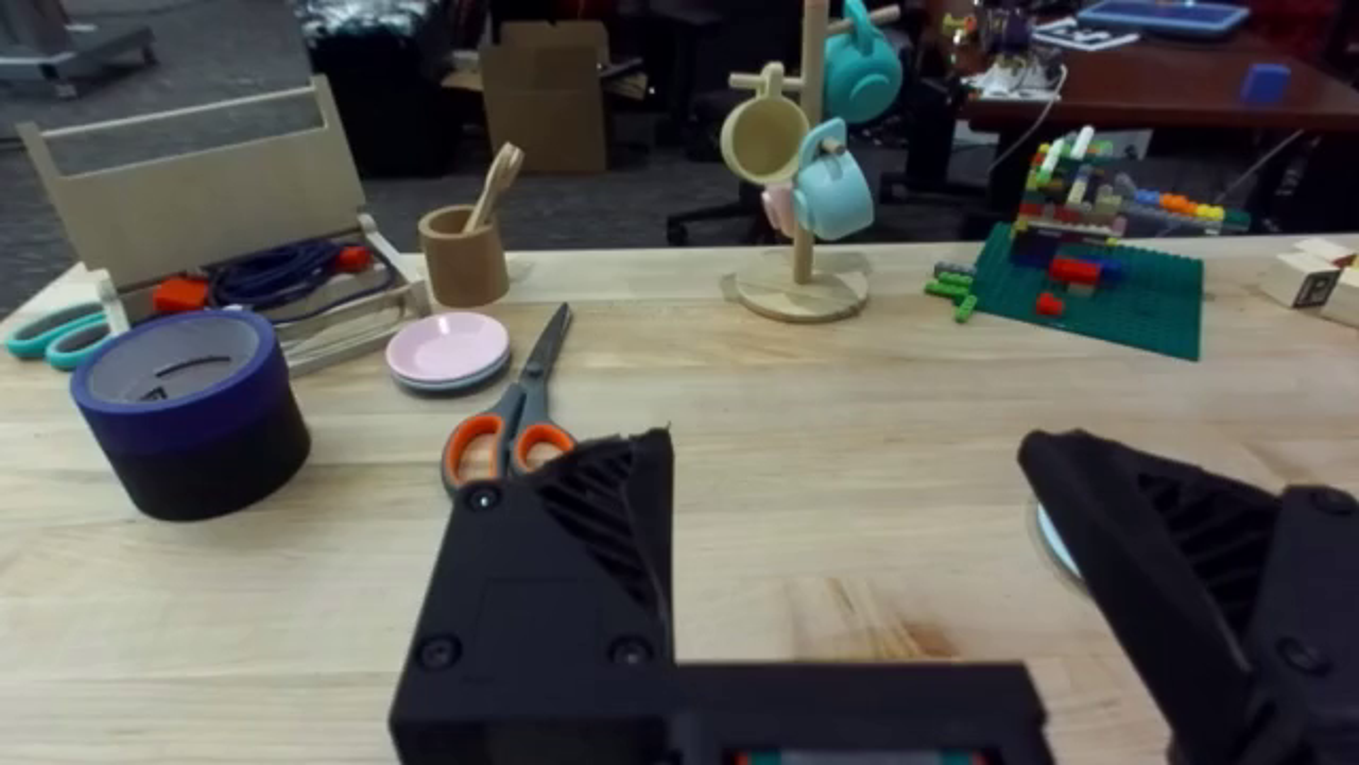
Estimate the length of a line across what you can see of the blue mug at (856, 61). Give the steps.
Actual size ≈ 4.7 cm
Opposite edges: (827, 61), (899, 61)
Size in the image = 899 − 827 = 72 px
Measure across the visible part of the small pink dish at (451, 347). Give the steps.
Actual size ≈ 7.8 cm
Opposite edges: (386, 359), (505, 335)
Size in the image = √((505 − 386)² + (359 − 335)²) = 121 px
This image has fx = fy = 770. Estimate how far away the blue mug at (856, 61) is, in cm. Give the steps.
Depth = focal length × actual size / size in the image = 770 × 4.7 / 72 = 50.3 cm
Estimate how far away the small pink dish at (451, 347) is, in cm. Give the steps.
Depth = focal length × actual size / size in the image = 770 × 7.8 / 121 = 49.6 cm
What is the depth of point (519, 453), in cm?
43.2
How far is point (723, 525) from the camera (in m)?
0.40
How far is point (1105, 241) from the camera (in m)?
0.58
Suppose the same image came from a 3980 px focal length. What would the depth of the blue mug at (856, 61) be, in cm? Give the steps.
Depth = focal length × actual size / size in the image = 3980 × 4.7 / 72 = 259.8 cm
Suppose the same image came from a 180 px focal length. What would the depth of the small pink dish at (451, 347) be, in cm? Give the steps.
Depth = focal length × actual size / size in the image = 180 × 7.8 / 121 = 11.6 cm
